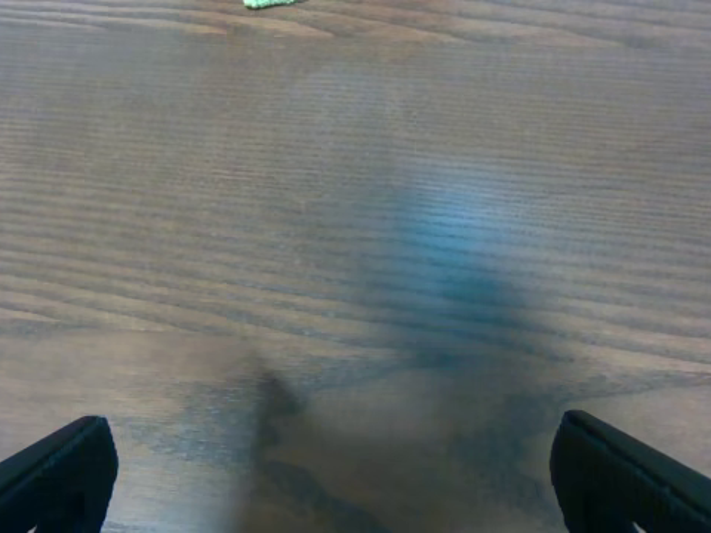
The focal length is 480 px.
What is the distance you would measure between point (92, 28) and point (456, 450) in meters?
0.295

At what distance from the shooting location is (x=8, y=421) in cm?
16.9

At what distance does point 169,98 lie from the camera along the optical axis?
245 mm

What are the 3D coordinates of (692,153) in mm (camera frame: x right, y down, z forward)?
(157, -53, 233)

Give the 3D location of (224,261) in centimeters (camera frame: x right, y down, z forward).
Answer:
(-5.6, -0.2, 20.1)

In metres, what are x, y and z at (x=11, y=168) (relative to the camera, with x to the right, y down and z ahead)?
(-0.168, -0.048, 0.222)

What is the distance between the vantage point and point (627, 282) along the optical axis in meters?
0.201

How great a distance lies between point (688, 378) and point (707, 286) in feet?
0.138

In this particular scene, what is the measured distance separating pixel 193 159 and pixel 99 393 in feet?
0.373

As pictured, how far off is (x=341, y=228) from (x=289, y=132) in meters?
0.061

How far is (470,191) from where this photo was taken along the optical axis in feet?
0.723

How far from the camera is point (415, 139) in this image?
0.234 m

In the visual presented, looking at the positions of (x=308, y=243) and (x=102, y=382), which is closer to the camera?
(x=102, y=382)

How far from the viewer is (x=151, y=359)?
0.181 m

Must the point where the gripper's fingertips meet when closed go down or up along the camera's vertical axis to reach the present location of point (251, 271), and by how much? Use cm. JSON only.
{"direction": "up", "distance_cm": 3.2}

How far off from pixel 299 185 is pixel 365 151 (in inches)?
1.42

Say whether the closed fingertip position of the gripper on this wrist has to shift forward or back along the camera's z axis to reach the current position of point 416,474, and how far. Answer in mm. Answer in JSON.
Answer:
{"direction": "forward", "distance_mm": 70}

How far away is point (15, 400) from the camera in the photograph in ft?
0.565

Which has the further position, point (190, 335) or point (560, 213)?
point (560, 213)

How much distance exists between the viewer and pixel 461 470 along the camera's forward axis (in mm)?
166

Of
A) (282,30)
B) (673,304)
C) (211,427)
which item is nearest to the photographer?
(211,427)

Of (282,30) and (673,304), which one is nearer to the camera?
(673,304)

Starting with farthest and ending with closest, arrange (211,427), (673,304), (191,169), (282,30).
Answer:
1. (282,30)
2. (191,169)
3. (673,304)
4. (211,427)

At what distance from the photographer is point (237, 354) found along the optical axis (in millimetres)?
183

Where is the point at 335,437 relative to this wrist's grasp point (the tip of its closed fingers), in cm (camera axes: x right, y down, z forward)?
(0.0, 2.7, 7.5)

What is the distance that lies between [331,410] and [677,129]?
21.2 cm

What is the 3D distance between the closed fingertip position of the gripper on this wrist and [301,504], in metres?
0.080
